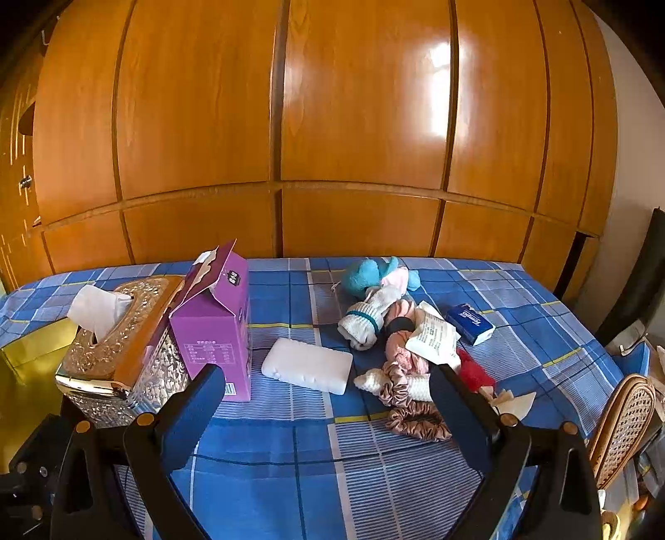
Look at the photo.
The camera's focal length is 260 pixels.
Quick check: how far is the spot at 294,282 from the spot at 114,266? Give it in m. Reply in plain English.
=> I get 0.508 meters.
What is the depth value of the spot at 294,282? Give it in m. Reply in plain English.
=> Looks like 0.463 meters.
Find the depth of the spot at 114,266. Give it in m. Reply in plain English.
=> Roughly 0.500 meters.
Does the spot at 177,117 appear closer to the camera than the spot at 255,388 in this picture? Return a boolean.
=> False
Which lies at the greater depth: the spot at 313,336 or the spot at 299,408? Reply in plain English.
=> My answer is the spot at 313,336.
What is the distance between the camera and the spot at 220,119? Give it in m. Reply in plain English.
=> 0.385 meters or so.
In the actual world, the spot at 220,119 is how far from the spot at 255,388? Give it in m. Reply in plain English.
=> It comes to 0.478 meters.
